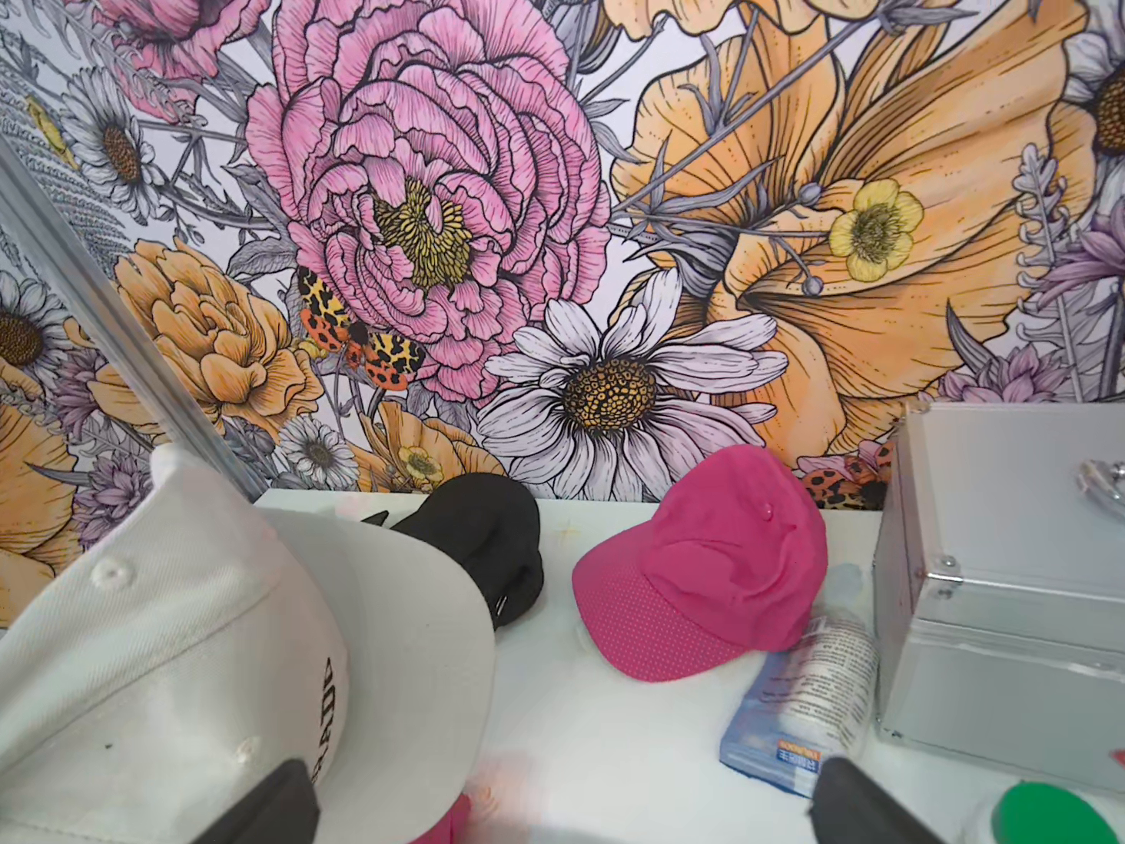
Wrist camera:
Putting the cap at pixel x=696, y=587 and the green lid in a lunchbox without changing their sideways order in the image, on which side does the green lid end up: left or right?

Right.

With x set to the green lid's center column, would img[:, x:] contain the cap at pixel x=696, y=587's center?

No.

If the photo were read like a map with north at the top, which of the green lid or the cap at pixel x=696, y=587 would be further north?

The cap.

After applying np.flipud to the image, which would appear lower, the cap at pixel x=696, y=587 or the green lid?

The cap.

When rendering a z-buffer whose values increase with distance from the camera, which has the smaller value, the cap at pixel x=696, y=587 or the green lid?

The green lid.

